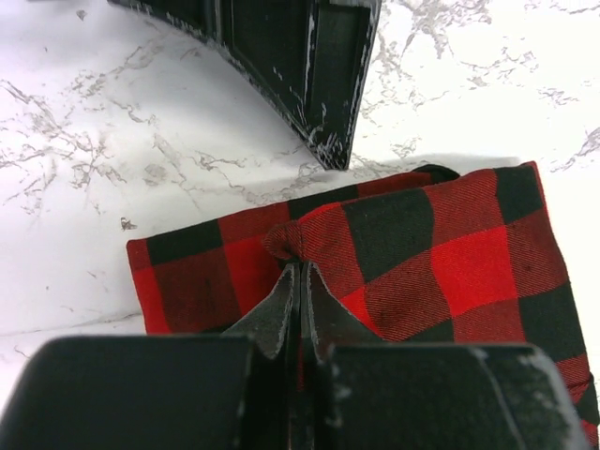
Not the pixel distance, the real one: how far is pixel [90, 145] from pixel [549, 282]?
About 25.6 cm.
In this photo, does pixel [492, 55] lie less than 10 cm from the point the shot was taken from? (yes/no)
No.
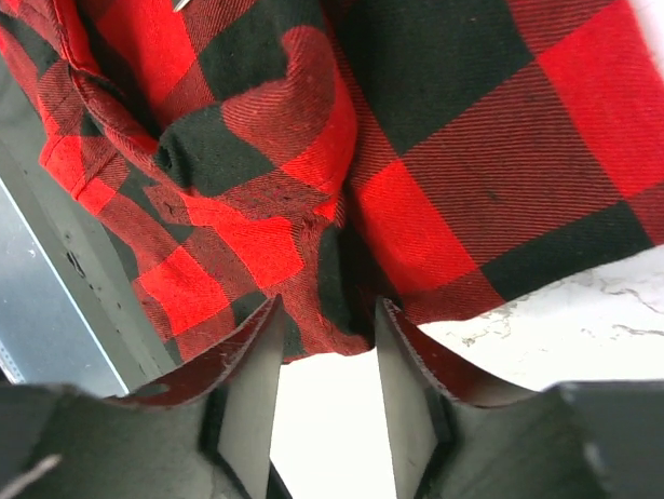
Not the pixel distance, the real one: how far is pixel [623, 94] from pixel [57, 38]?
About 17.5 cm.
In this photo, does pixel [46, 338] lie less than 80 cm from the point the shot was taken from? (yes/no)
Yes.
